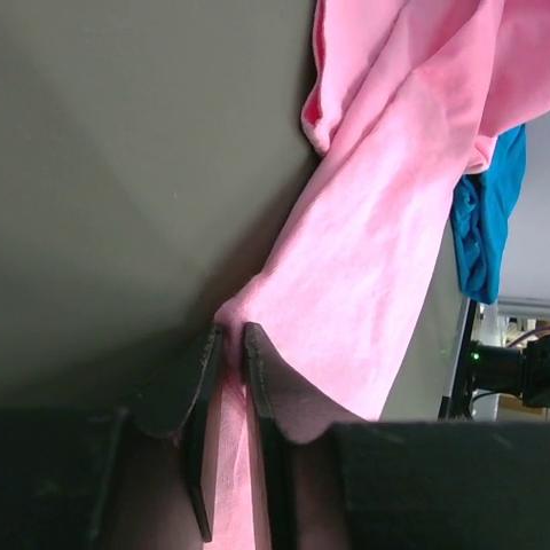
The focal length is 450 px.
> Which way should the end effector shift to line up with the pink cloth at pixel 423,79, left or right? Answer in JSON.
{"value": "right"}
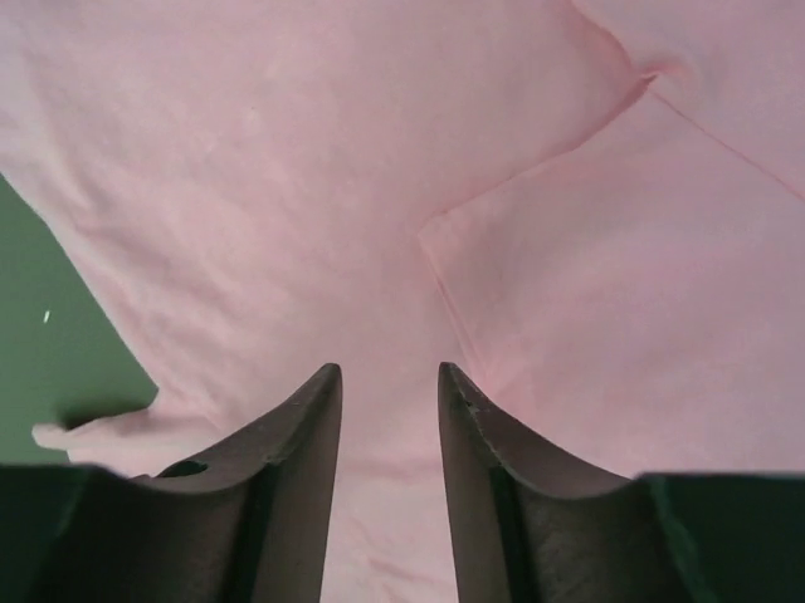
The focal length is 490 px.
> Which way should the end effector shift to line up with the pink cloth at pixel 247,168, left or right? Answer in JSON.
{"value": "left"}
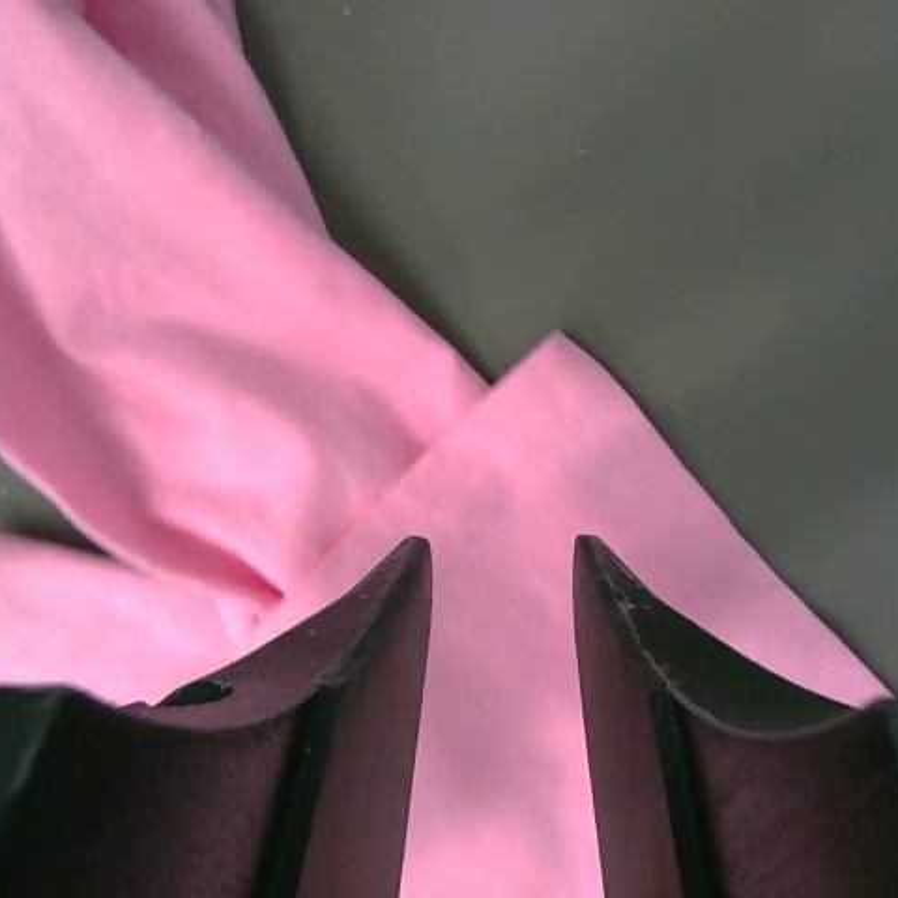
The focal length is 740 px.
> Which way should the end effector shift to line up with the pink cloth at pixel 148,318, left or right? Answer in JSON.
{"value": "left"}
